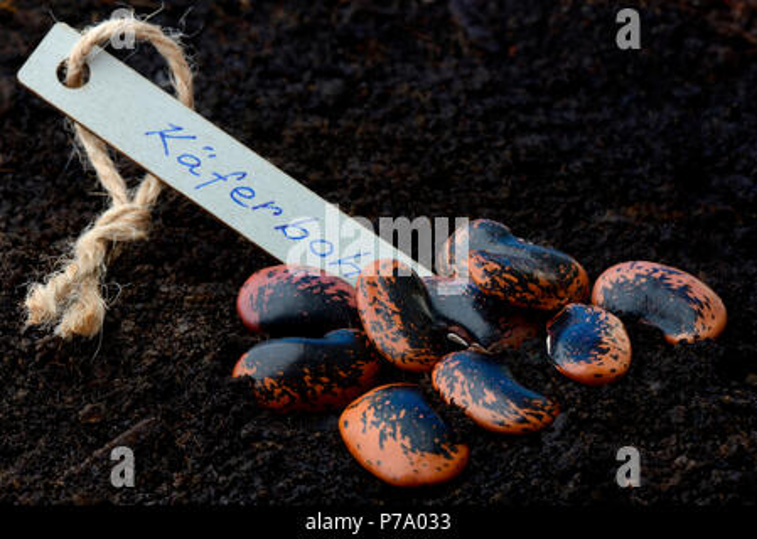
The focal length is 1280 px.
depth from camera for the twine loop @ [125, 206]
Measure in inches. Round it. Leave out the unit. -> 8
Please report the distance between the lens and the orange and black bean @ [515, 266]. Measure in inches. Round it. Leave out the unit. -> 8
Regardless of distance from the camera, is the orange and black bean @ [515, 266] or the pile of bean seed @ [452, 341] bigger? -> pile of bean seed
